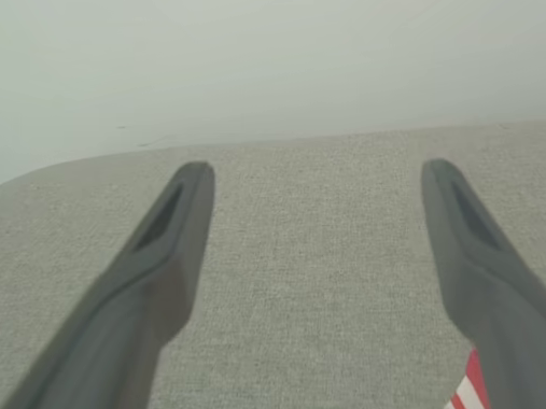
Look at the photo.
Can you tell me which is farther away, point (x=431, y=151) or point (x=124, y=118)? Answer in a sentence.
Point (x=124, y=118) lies farther out.
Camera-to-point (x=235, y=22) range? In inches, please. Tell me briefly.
Around 24.4 inches.
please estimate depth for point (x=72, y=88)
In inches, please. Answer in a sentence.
It's roughly 28.7 inches from the lens.
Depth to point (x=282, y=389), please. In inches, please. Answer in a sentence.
That's 9.9 inches.
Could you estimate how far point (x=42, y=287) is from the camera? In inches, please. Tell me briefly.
Estimated at 13.9 inches.
